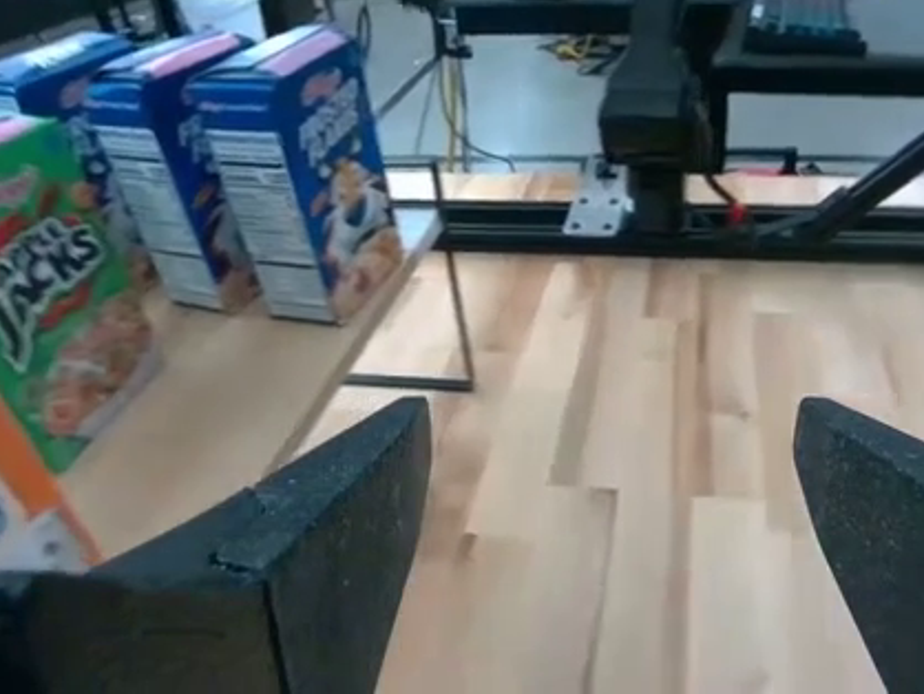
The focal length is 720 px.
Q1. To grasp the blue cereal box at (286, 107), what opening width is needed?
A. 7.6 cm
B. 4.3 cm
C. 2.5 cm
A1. A

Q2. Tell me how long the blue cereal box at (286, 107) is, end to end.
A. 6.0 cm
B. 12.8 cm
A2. B

